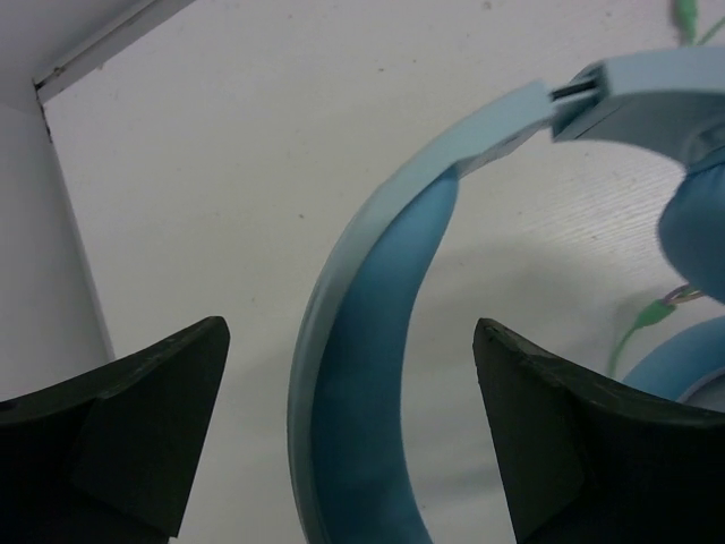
Question: Compare the depth of point column 454, row 22 and point column 378, row 304. Which is farther?
Answer: point column 454, row 22

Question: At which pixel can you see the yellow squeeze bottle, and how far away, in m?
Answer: No yellow squeeze bottle visible

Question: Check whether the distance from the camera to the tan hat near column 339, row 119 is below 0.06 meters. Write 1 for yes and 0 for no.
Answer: No tan hat in view

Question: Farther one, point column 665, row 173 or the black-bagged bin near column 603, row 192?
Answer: Not in this picture

Question: Depth estimate for the headband near column 363, row 341, please. Answer in m. Just the number.
Answer: 0.103

